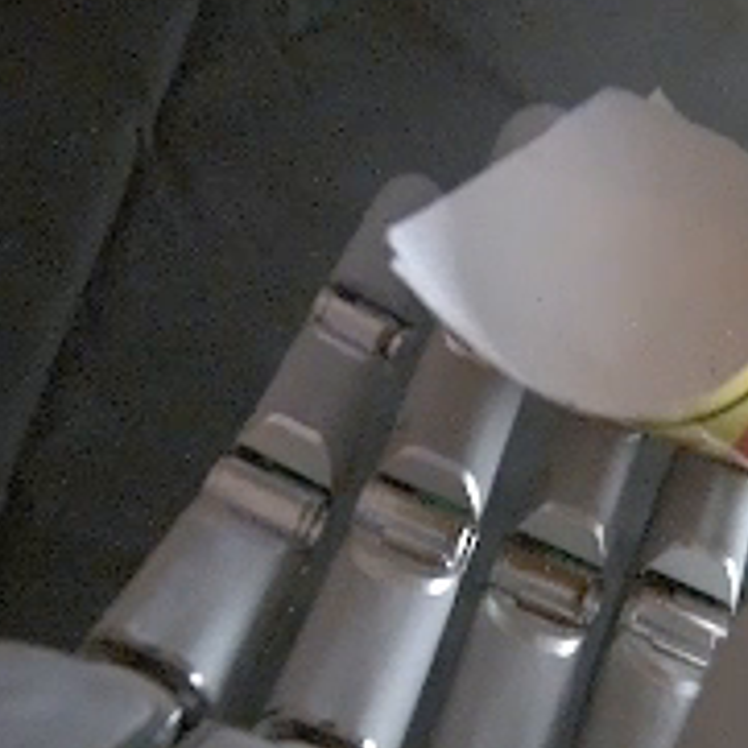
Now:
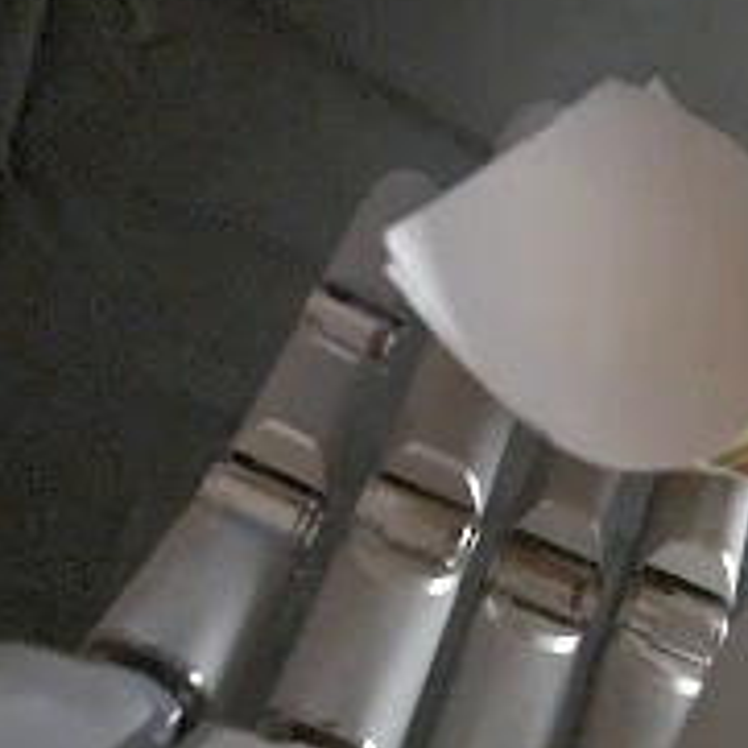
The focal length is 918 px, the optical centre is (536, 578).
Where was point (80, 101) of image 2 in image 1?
[226, 84]
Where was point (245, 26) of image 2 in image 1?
[392, 25]
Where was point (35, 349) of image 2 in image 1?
[155, 320]
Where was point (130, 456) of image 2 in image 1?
[233, 435]
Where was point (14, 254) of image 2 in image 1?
[147, 226]
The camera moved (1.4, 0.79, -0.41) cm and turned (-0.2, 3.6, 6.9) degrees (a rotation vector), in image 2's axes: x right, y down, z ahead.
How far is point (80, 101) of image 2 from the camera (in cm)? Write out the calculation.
Match in image 1: (226, 84)
Lens distortion: small, but non-square pixels can throw off triangulation
Depth by eye: about 43.8 cm
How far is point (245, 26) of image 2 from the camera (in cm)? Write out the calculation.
Match in image 1: (392, 25)
Lens distortion: small, but non-square pixels can throw off triangulation
Depth by eye: about 46.1 cm
